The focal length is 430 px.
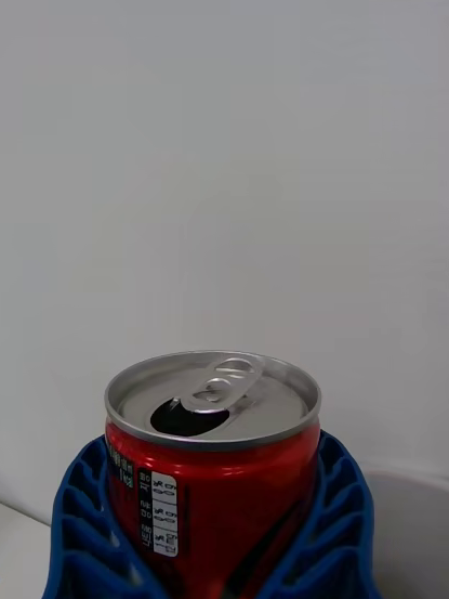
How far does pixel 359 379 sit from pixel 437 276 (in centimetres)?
7.5

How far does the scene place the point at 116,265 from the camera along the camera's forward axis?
30.0cm

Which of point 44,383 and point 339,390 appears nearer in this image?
point 339,390

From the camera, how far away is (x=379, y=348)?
0.230 meters

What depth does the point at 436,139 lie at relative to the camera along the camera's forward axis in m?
0.177

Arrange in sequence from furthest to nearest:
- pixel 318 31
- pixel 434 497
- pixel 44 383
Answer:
pixel 44 383, pixel 434 497, pixel 318 31

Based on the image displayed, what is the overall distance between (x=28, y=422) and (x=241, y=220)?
1.214ft

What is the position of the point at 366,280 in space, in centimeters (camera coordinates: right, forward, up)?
(7.1, 21.7, 1.0)

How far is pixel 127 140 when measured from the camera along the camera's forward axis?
25.1 cm

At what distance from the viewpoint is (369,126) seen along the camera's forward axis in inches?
7.34

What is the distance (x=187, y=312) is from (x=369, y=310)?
118mm

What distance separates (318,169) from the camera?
205 millimetres

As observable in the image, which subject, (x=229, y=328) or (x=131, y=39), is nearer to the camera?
(x=131, y=39)

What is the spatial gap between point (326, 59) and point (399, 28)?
0.030 meters

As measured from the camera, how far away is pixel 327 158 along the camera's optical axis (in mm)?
201

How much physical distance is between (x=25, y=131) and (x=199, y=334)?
0.605 ft

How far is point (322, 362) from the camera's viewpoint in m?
0.250

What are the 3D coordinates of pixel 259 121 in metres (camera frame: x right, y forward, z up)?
(0.017, 0.209, 0.087)

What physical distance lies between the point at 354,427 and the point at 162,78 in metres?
0.228

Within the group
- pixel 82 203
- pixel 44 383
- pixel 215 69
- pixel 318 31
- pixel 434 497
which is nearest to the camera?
pixel 318 31

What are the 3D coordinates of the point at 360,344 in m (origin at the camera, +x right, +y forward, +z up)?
(0.074, 0.234, -0.025)

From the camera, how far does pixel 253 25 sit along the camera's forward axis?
19.1 centimetres

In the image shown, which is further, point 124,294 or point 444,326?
point 124,294
